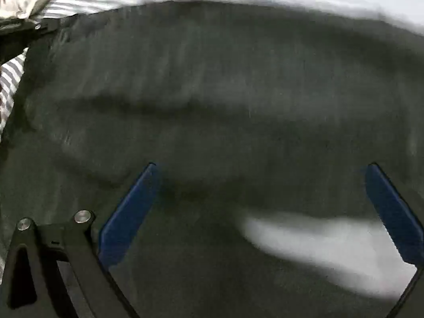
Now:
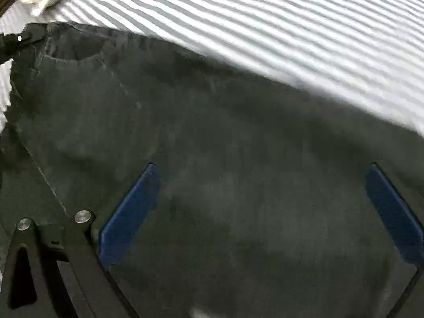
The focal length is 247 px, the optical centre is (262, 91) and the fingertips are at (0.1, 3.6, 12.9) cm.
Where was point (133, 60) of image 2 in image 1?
[136, 24]
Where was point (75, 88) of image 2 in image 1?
[84, 57]
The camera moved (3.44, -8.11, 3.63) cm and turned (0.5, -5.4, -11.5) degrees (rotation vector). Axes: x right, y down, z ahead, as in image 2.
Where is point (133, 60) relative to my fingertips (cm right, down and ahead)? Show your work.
Match in image 1: (136, 24)
Lens distortion: too large to triangulate
Depth by eye ≈ 25.7 cm
Right of the camera ≈ -14.9 cm
Down from the camera ≈ -3.6 cm
Offset = (right, down, depth) - fingertips = (-14.9, -3.6, 25.7) - (0.1, 3.6, 12.9) = (-15.0, -7.2, 12.8) cm
Would the fingertips close on that exact spot? no
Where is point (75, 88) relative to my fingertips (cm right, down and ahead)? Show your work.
Match in image 1: (84, 57)
Lens distortion: too large to triangulate
Depth by eye ≈ 23.8 cm
Right of the camera ≈ -22.8 cm
Down from the camera ≈ -0.4 cm
Offset = (right, down, depth) - fingertips = (-22.8, -0.4, 23.8) - (0.1, 3.6, 12.9) = (-22.9, -4.0, 10.9) cm
Would the fingertips close on that exact spot? no
